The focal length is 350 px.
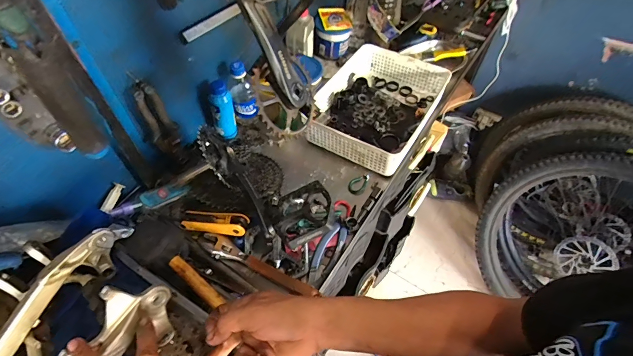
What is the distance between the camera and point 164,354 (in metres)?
0.44

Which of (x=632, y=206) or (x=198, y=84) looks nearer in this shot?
(x=198, y=84)

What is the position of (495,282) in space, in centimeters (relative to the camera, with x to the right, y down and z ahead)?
(75.0, 43.8, 144.7)

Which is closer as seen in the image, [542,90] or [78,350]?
[78,350]

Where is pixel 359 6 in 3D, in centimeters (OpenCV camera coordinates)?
(12.6, -50.1, 101.9)

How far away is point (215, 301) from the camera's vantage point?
0.55 m

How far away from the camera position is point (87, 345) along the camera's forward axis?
36.8cm

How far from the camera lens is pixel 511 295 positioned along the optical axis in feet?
4.67

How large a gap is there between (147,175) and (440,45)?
88.0 cm

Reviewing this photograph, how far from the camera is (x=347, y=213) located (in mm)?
732

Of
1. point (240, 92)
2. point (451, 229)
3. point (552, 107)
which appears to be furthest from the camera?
point (451, 229)

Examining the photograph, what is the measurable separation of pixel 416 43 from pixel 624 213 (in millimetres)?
953

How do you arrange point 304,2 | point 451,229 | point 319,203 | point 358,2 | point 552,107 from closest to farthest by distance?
1. point 304,2
2. point 319,203
3. point 358,2
4. point 552,107
5. point 451,229

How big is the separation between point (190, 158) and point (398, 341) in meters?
0.57

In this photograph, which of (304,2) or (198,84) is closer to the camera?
(304,2)

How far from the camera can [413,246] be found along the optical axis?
1.57m

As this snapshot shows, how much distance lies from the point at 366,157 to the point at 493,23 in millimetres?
782

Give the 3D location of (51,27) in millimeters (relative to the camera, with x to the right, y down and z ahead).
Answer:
(-337, -191, 447)

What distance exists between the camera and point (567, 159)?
117.8 centimetres

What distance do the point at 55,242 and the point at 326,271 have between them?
0.43 m

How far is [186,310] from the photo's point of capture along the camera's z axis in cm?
51.2

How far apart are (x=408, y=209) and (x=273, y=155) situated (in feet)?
1.58

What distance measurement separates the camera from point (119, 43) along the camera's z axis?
21.75 inches
